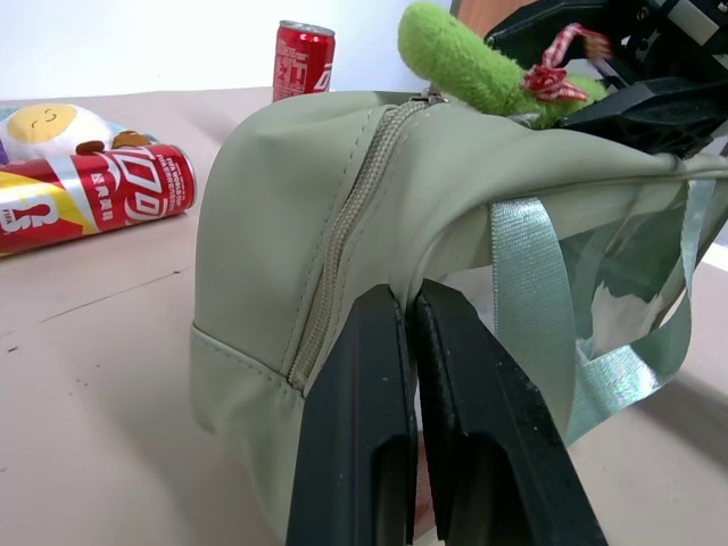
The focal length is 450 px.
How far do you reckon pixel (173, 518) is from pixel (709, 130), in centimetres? Straight line: 25.1cm.
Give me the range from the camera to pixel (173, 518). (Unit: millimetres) Its depth is about 173mm.
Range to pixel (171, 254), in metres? That's 0.319m.
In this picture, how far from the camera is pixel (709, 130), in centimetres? Depth: 16.1cm.
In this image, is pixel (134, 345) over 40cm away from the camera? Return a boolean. false
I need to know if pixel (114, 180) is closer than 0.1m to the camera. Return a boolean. false
